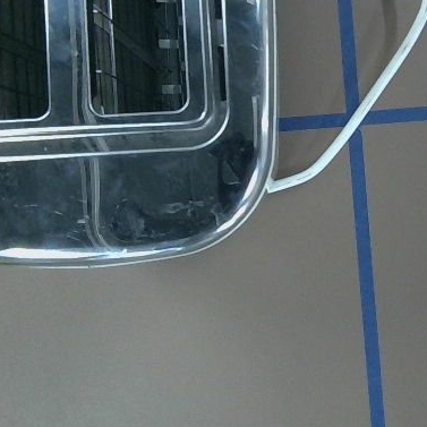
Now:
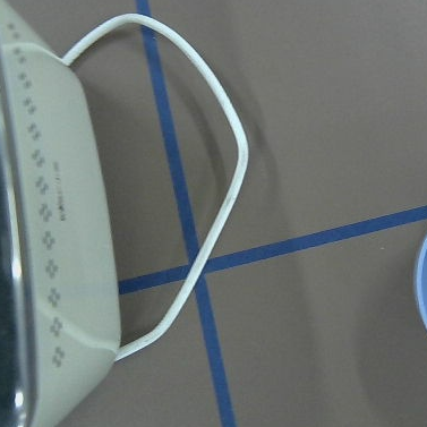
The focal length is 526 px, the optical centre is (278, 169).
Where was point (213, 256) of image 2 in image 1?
[375, 108]
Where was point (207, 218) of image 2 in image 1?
[372, 67]
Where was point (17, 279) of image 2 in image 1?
[269, 34]
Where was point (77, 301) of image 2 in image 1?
hidden
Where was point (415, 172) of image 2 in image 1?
out of view
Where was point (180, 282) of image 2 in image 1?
[337, 129]
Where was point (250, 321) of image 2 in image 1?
[401, 180]
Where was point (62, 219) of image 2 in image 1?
hidden
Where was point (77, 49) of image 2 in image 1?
out of view
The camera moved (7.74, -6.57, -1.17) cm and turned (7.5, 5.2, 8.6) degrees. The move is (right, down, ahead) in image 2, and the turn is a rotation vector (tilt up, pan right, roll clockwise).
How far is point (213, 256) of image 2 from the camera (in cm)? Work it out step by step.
Same point in image 1: (375, 108)
Lens distortion: small
Without the rotation = (375, 108) rotated by (-7.5, -5.2, -8.6) degrees = (321, 167)
Parallax in x = 321 - 213 = 108 px
Pixels from centre = 321 - 278 = 43 px
Depth = (focal length · move right - pixels from centre · move ahead) / parallax = (526 · 7.74 - 43 · (-1.17)) / 108 = (4071.24 - (-50.31)) / 108 = 4121.55 / 108 = 38.2 cm
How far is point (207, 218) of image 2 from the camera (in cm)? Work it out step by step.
Same point in image 1: (372, 67)
Lens distortion: small
Without the rotation = (372, 67) rotated by (-7.5, -5.2, -8.6) degrees = (312, 129)
Parallax in x = 312 - 207 = 105 px
Pixels from centre = 312 - 278 = 34 px
Depth = (focal length · move right - pixels from centre · move ahead) / parallax = (526 · 7.74 - 34 · (-1.17)) / 105 = (4071.24 - (-39.78)) / 105 = 4111.02 / 105 = 39.2 cm
